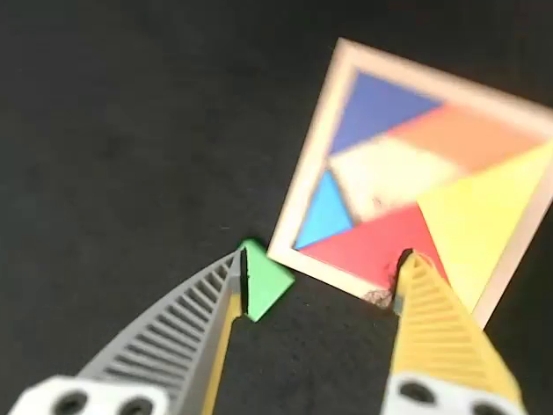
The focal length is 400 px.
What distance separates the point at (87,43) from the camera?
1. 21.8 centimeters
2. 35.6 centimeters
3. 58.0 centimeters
1
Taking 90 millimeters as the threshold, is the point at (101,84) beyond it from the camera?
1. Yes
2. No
1
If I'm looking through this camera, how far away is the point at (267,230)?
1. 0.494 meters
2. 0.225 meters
2
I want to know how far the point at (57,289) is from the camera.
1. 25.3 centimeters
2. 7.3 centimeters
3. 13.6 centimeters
1
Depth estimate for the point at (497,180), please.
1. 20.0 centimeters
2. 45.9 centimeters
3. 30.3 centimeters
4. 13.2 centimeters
1
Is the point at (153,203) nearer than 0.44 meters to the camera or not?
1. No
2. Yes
2
